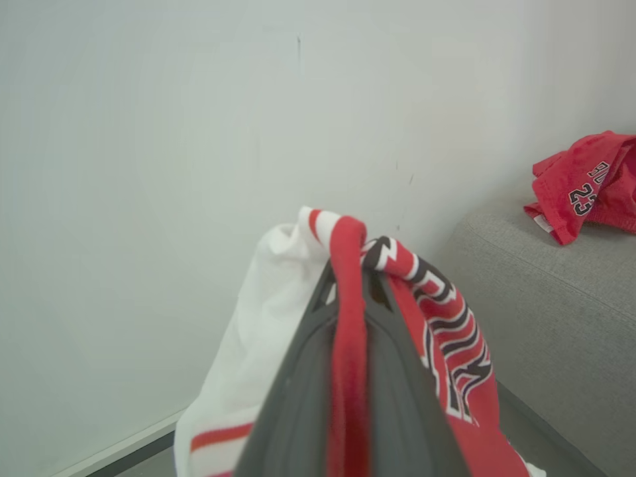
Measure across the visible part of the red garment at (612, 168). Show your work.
Actual size ~ 12.3 cm
Opposite edges: (610, 131), (616, 227)
Size in pixels = sqrt((616 - 610)**2 + (227 - 131)**2) = 96 px
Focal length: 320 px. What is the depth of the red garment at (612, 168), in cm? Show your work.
Depth = focal length * actual size / size in pixels = 320 * 12.3 / 96 = 41.0 cm
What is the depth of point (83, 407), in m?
0.459
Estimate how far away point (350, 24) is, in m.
0.424
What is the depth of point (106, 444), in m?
0.503
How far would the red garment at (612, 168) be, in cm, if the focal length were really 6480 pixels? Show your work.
Depth = focal length * actual size / size in pixels = 6480 * 12.3 / 96 = 830.2 cm
